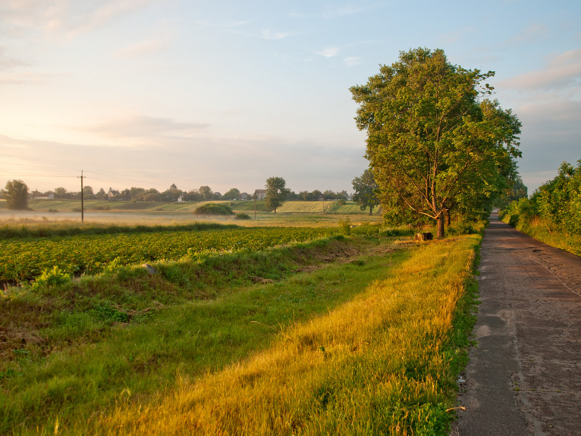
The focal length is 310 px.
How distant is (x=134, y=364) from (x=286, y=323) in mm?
3925

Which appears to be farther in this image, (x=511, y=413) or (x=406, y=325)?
(x=406, y=325)

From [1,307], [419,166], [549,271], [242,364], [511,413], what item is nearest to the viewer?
[511,413]

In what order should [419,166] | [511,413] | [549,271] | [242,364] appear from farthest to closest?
[419,166] → [549,271] → [242,364] → [511,413]

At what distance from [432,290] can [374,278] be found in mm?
4532

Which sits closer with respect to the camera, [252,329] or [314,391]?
[314,391]

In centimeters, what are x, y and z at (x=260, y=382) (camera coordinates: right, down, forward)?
(-43, 237, 448)

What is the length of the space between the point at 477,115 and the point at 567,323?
2423cm

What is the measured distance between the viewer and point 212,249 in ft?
59.6

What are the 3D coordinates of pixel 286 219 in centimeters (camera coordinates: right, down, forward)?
(-101, 44, 7556)

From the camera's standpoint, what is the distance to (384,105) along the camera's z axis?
25645 mm

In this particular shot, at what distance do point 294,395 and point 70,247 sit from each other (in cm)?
1765

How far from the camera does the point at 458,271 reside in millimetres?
12039

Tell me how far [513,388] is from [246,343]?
16.8 feet

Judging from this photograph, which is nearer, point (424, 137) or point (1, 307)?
point (1, 307)

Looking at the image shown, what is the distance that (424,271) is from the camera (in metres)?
12.9

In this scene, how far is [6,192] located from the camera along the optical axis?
69.8 meters

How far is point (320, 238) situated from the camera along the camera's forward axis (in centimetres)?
2383

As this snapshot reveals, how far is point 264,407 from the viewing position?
3769 millimetres

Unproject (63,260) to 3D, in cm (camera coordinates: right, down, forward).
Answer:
(-955, 179, 1301)

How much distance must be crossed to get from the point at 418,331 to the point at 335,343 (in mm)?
1543

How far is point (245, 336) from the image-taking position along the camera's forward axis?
768cm

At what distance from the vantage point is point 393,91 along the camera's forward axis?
100ft
